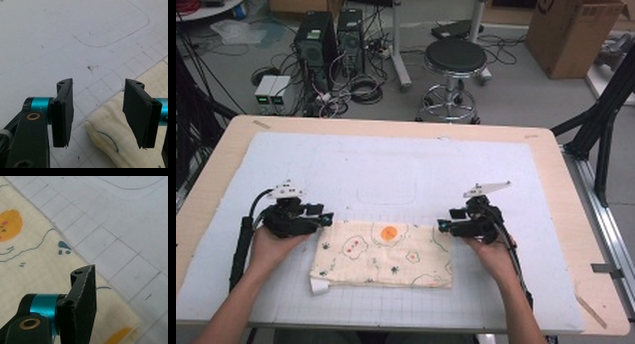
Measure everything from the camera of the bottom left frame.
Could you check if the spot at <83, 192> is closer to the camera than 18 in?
yep

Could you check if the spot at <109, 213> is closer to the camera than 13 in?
yep

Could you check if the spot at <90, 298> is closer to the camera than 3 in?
nope

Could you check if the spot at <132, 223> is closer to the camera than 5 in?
nope

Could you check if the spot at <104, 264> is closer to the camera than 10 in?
yep

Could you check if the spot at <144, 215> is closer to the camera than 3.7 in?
nope

